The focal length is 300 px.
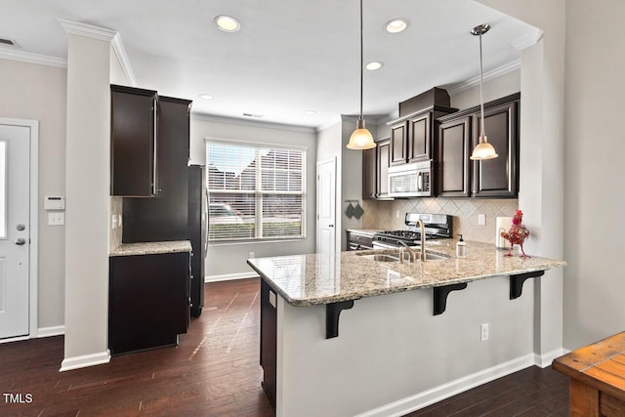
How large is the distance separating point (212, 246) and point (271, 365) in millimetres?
3442

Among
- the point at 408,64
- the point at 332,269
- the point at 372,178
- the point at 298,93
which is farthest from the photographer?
the point at 372,178

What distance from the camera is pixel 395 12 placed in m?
2.26

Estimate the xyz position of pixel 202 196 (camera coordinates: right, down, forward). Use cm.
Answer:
(-131, -14, 360)

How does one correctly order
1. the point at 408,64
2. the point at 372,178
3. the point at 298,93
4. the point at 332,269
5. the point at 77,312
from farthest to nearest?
the point at 372,178, the point at 298,93, the point at 408,64, the point at 77,312, the point at 332,269

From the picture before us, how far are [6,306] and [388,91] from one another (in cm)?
469

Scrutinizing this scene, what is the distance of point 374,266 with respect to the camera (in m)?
2.06

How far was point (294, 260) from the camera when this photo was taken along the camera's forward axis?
88.0 inches

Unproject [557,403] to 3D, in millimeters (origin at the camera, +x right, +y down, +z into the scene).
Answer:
(1615, 1289, 1994)

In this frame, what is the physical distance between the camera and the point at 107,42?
99.1 inches

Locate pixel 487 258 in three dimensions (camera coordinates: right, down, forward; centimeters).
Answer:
(138, 39, 237)

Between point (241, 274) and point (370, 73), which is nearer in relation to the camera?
point (370, 73)

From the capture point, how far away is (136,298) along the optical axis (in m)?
2.66

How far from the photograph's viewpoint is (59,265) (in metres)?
3.06

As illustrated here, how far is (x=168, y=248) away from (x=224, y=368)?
1.18m

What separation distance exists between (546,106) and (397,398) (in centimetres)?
251

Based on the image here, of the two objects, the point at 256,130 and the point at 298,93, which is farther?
the point at 256,130

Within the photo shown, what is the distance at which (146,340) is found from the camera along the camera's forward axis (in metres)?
2.72

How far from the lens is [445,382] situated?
205 centimetres

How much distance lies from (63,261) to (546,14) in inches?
196

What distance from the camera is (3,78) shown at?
288 centimetres

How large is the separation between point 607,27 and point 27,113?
16.8 feet

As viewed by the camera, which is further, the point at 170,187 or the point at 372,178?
the point at 372,178
